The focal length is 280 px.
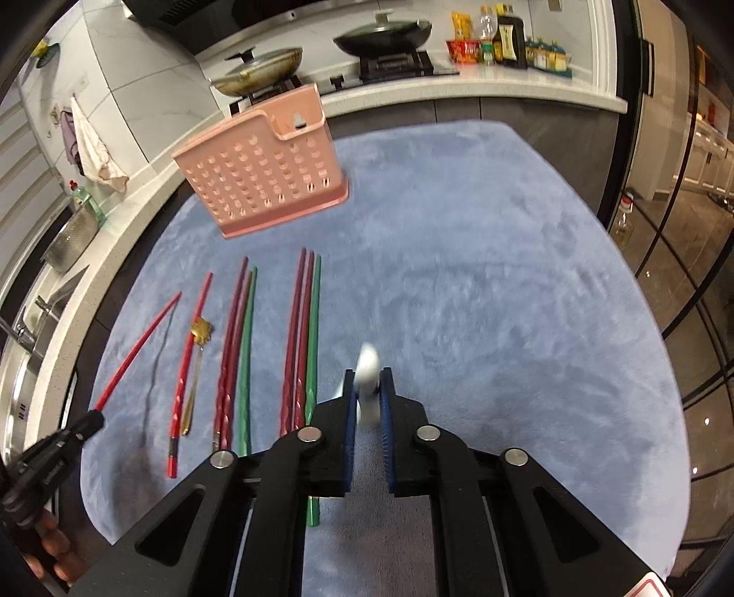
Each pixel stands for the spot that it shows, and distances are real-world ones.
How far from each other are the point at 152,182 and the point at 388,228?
2.560 feet

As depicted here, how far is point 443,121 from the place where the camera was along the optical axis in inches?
22.90

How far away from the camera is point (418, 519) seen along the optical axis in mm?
135

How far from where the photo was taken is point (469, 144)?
1.192ft

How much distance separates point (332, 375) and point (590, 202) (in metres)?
1.066

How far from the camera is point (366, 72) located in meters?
0.672

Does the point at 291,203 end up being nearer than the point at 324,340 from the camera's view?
No

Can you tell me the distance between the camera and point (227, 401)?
0.677 feet

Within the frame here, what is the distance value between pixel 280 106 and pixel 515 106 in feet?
2.010

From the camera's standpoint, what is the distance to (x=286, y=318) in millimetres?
246

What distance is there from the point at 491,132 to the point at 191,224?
1.801 feet

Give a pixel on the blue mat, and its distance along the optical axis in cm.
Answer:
[482,275], 22.5 cm

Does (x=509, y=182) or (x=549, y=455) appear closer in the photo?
(x=549, y=455)

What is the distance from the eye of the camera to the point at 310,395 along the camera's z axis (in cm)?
19.6

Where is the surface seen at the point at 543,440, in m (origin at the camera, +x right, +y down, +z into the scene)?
(0.111, 0.083, 0.142)

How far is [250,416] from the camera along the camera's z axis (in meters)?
0.199

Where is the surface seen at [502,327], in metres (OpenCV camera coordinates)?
(0.099, 0.014, 0.195)

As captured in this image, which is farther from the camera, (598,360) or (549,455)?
(598,360)

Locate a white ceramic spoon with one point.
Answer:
(368, 376)
